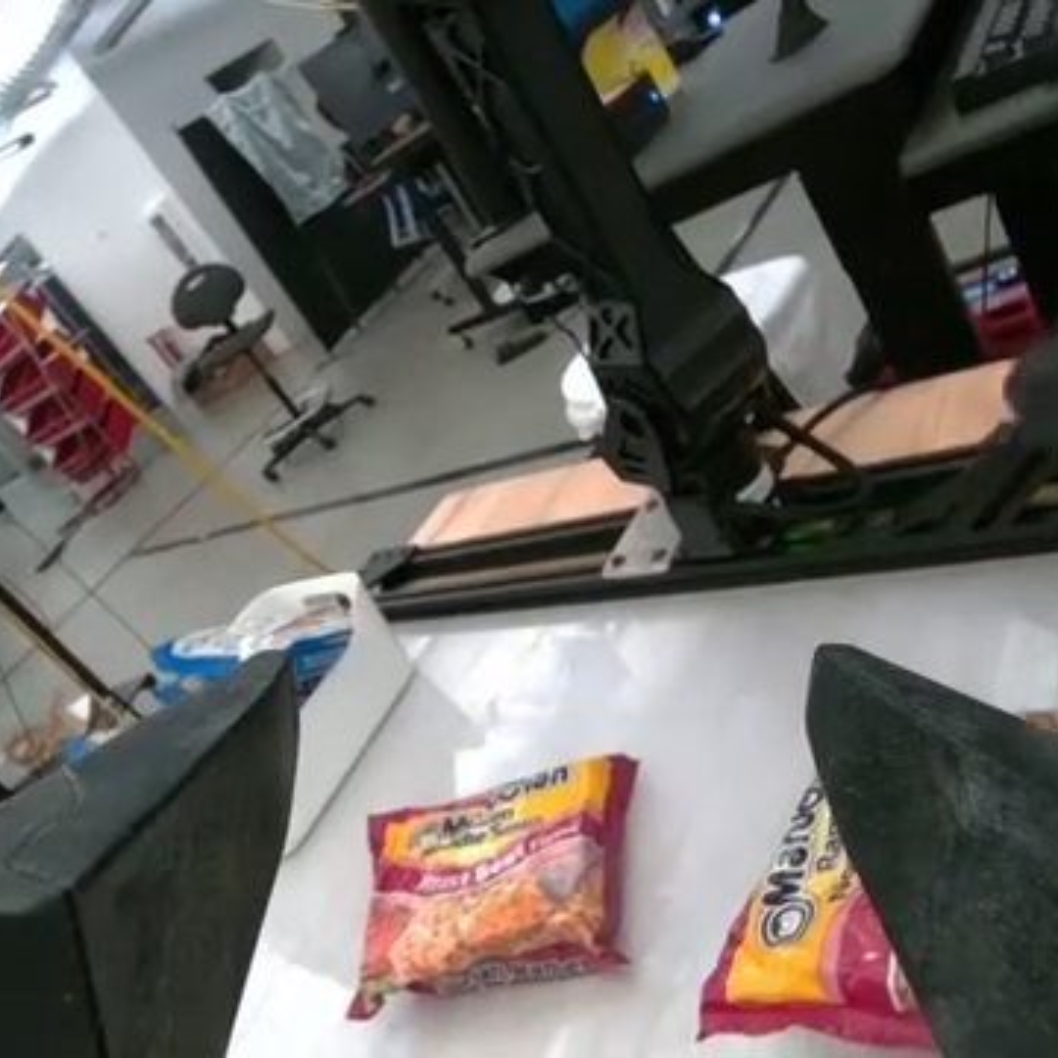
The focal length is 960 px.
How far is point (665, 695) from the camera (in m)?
0.508
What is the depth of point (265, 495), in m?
4.659
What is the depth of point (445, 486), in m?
3.376
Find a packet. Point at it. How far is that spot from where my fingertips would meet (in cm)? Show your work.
Where the fingertips would meet: at (556, 703), depth ≈ 11.0 cm
Packet: at (498, 862), depth ≈ 42.4 cm
Forward = object depth - fingertip depth = 42.4 - 11.0 = 31.4 cm
Right of the fingertips ≈ 0.3 cm
Down from the fingertips ≈ 12.6 cm
Straight-line distance = sqrt(forward^2 + right^2 + down^2) = sqrt(31.4^2 + 0.3^2 + 12.6^2) = 33.8 cm
